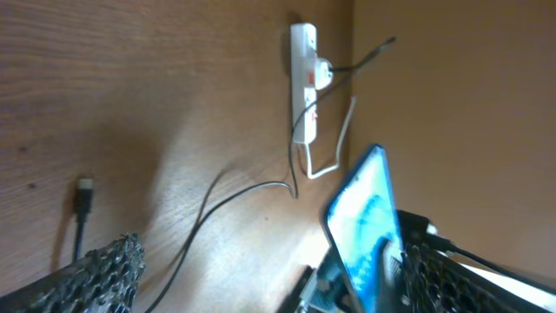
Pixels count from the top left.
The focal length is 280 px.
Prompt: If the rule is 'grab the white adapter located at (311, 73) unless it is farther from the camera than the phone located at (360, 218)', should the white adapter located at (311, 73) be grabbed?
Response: No.

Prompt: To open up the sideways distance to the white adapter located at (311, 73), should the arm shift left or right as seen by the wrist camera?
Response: Left.

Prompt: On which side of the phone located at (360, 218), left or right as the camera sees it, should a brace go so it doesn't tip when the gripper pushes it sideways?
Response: Right.

